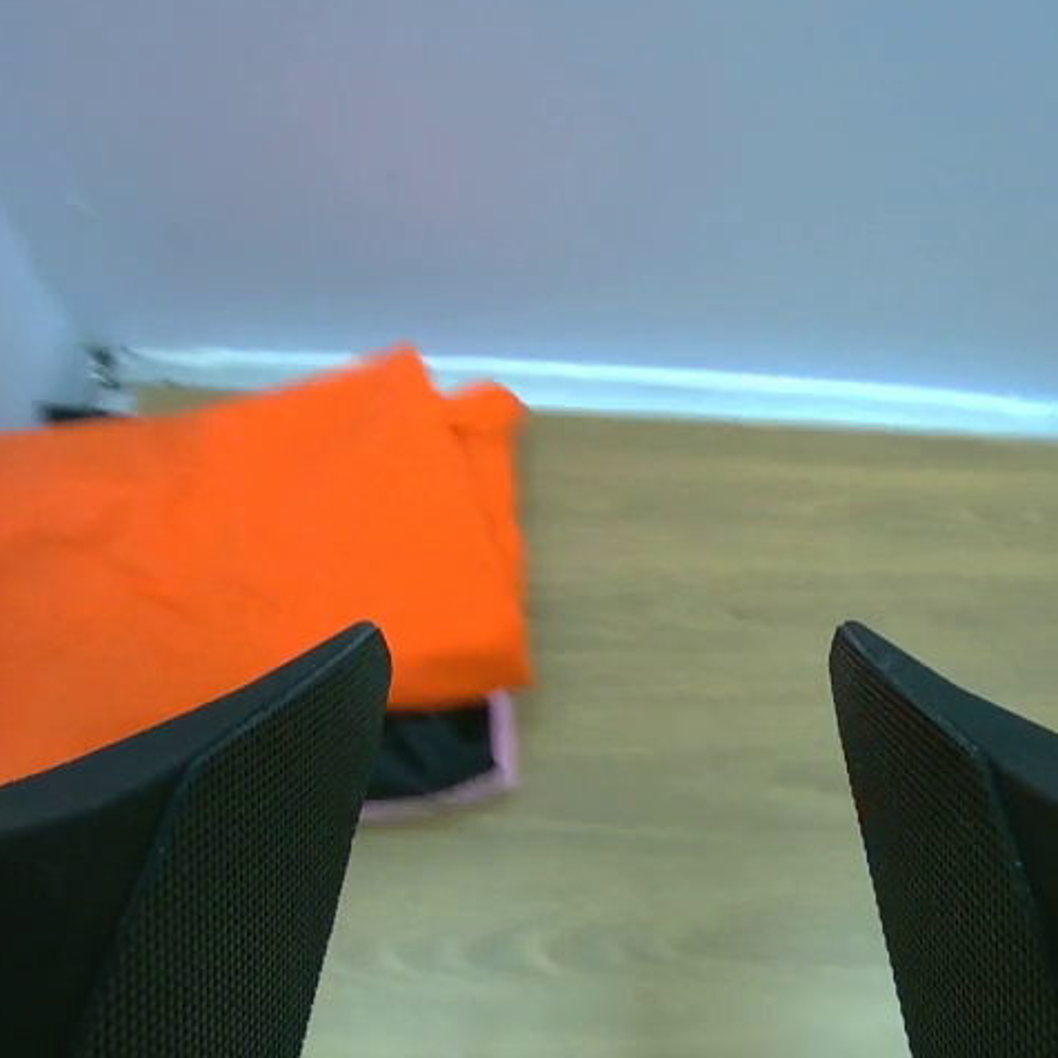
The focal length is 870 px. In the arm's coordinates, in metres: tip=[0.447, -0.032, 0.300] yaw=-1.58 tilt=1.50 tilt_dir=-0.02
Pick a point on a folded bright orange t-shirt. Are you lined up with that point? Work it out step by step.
Folded bright orange t-shirt: pixel (212, 547)
Where the gripper would land if lowered vertically: (550, 958)
Offset right in the picture ≈ -0.161 m
Offset up in the picture ≈ 0.149 m
Picture right, in the arm's axes = (cos(yaw), sin(yaw)) = (cos(-1.58), sin(-1.58)) = (-0.009, -1.000)
Picture up, in the arm's axes = (-sin(yaw), cos(yaw)) = (1.000, -0.009)
Move = offset right · picture right + offset up · picture up = -0.161 · (-0.009, -1.000) + 0.149 · (1.000, -0.009) = (0.150, 0.160) m
Target = tip + move = (0.447, -0.032) + (0.150, 0.160) = (0.597, 0.128) m
Distance to move = √(0.150² + 0.160²) = 0.219 m
Lined up (within 0.02 m)? 0.219 ≥ 0.02, so no
